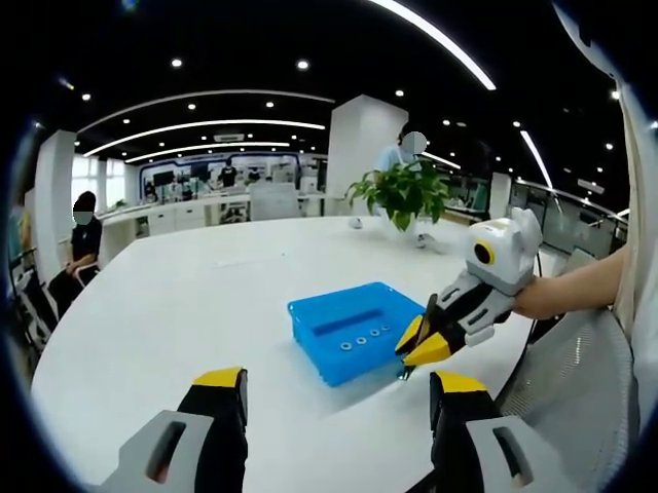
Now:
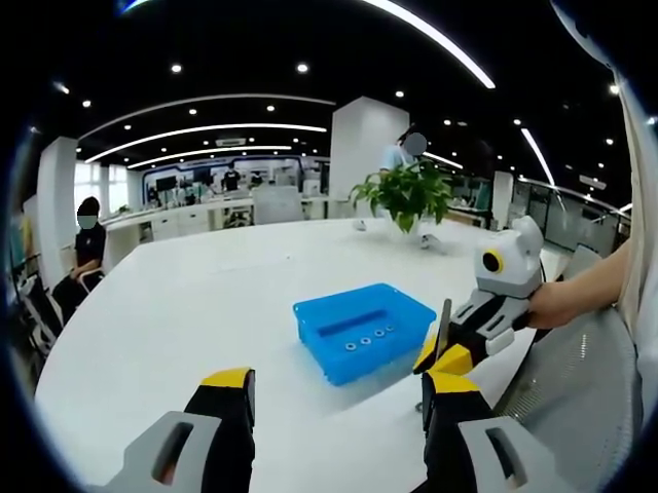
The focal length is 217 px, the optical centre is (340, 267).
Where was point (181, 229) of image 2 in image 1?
[177, 224]
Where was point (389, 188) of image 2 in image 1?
[386, 186]
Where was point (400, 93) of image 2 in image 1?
[400, 93]
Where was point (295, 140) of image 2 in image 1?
[293, 137]
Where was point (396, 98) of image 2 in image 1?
[396, 97]
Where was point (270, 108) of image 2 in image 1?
[270, 104]
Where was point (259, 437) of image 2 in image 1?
[252, 436]
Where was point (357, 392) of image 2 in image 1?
[352, 393]
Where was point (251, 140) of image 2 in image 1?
[249, 136]
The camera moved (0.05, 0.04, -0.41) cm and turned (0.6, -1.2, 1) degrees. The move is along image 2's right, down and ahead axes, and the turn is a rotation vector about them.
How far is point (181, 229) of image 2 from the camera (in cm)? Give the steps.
Match in image 1: (177, 224)
Lens distortion: too large to triangulate
Depth ≈ 208.0 cm
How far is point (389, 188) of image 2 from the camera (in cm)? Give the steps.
Match in image 1: (386, 186)
Lens distortion: small
Without the rotation = (386, 186) rotated by (-0.6, 1.2, -1) degrees = (389, 187)
Disparity in y = 187 - 188 = -1 px, too small to triangulate
Depth ≈ 74.2 cm
